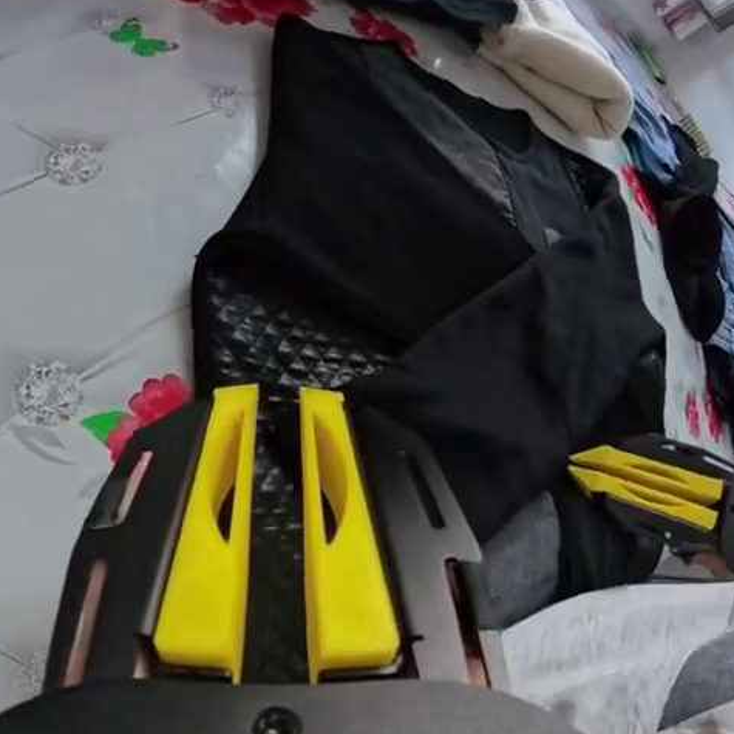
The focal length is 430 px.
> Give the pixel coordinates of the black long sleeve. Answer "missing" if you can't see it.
[407, 240]
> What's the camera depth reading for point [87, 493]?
The camera is 17 centimetres from point [87, 493].
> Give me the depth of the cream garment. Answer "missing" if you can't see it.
About 50 centimetres.
